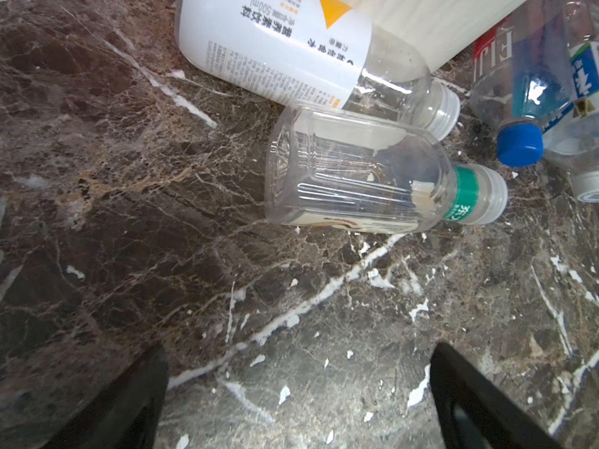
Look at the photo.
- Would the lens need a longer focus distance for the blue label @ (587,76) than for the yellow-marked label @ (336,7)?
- Yes.
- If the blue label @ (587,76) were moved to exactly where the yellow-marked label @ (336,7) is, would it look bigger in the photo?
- Yes.
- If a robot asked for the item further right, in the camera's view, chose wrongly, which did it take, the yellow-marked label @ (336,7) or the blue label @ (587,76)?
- The yellow-marked label.
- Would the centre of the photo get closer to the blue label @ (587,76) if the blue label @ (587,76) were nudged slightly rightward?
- No.
